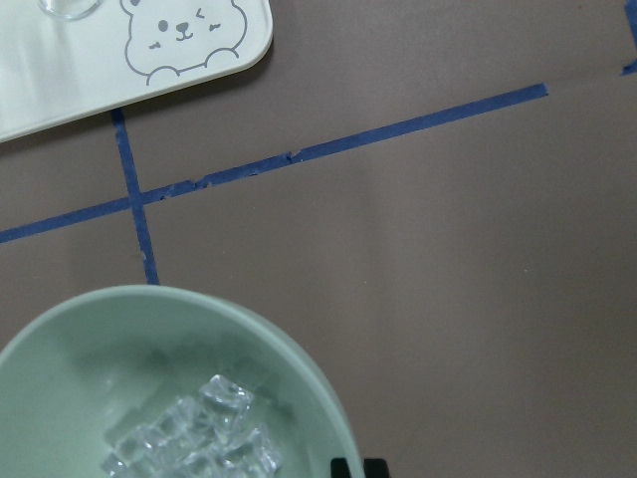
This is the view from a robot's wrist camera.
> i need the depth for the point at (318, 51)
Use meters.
About 0.359m
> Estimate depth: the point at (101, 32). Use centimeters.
About 38.0cm
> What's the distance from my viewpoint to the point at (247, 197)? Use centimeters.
About 36.1cm
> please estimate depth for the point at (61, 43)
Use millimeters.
About 384mm
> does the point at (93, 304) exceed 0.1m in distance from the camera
Yes
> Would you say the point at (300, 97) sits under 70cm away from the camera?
Yes
